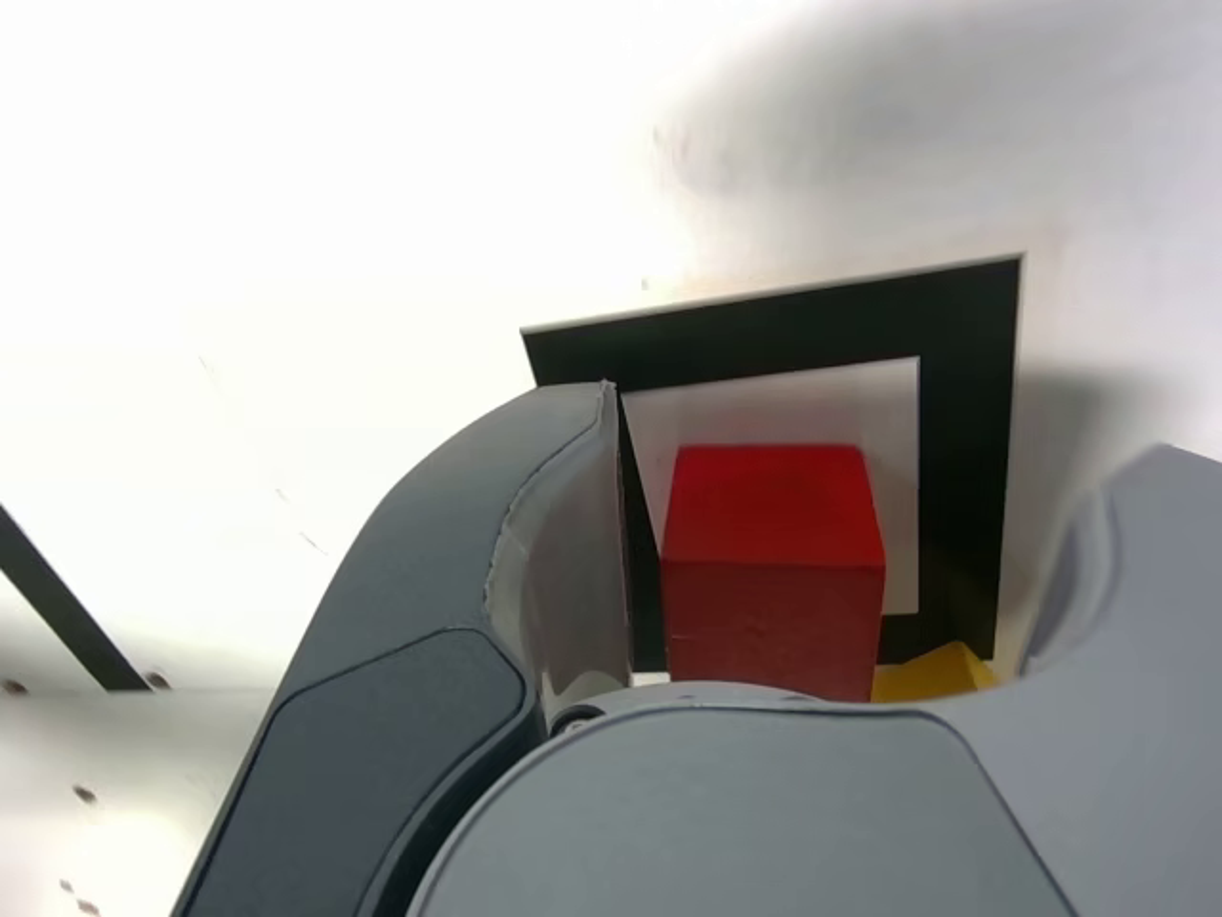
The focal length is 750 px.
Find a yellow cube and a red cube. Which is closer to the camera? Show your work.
Yellow cube: at (928, 671), depth ≈ 19.0 cm
Red cube: at (774, 564), depth ≈ 13.3 cm
Depths: 13.3 < 19.0
Closer to the camera: red cube
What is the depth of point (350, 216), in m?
0.150
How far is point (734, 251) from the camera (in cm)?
14.2
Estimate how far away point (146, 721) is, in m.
0.268
